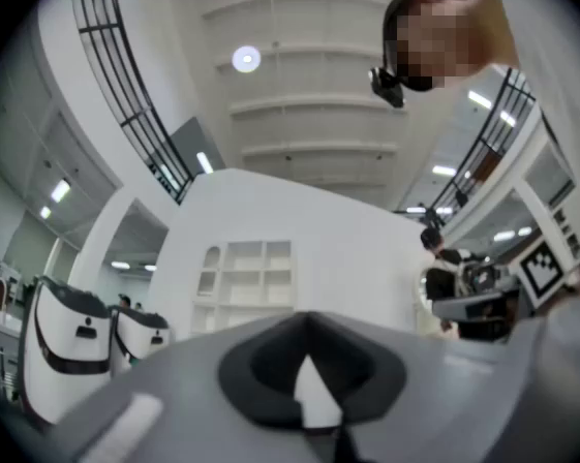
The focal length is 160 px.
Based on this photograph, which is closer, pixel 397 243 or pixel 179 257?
pixel 397 243

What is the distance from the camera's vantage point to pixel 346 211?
6.470ft

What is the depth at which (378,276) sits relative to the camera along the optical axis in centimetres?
144.6

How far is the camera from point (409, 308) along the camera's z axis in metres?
1.210

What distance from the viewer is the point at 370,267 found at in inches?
59.62

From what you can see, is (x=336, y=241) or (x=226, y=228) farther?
(x=226, y=228)

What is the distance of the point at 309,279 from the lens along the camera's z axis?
1.526 metres

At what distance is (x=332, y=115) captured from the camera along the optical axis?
4191 mm

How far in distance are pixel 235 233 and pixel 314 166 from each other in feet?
15.402

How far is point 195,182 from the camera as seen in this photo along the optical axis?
276.4 centimetres

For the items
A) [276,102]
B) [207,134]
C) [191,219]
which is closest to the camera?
[191,219]

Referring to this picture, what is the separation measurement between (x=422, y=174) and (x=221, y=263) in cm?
716.8

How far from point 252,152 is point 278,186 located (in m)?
3.613

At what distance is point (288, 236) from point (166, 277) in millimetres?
1674

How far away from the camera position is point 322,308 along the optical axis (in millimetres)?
1353

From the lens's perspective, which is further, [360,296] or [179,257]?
[179,257]

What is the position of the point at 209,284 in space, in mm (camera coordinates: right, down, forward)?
(-775, 501, 1371)

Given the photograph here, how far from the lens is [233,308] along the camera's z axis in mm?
1438

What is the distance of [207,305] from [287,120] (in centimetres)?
529.8

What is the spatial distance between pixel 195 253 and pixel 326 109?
5.172 meters

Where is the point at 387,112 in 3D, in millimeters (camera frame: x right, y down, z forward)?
(3104, -4011, 3826)

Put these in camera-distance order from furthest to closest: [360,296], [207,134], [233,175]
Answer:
[207,134], [233,175], [360,296]

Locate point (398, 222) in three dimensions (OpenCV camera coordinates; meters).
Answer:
(1.449, -0.126, 1.795)
